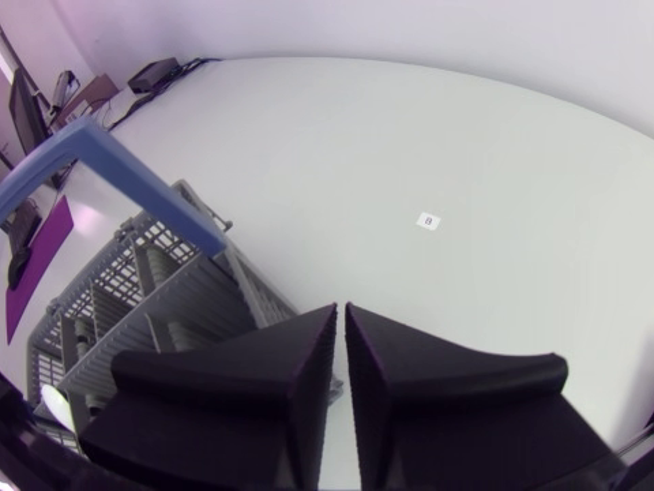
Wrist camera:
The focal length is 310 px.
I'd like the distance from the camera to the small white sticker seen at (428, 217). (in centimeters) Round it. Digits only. 26
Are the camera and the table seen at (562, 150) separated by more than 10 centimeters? yep
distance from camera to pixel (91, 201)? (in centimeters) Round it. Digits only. 50
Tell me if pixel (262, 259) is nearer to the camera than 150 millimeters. nope
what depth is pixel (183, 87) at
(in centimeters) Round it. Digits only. 66
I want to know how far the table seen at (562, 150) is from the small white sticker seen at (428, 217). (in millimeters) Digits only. 179
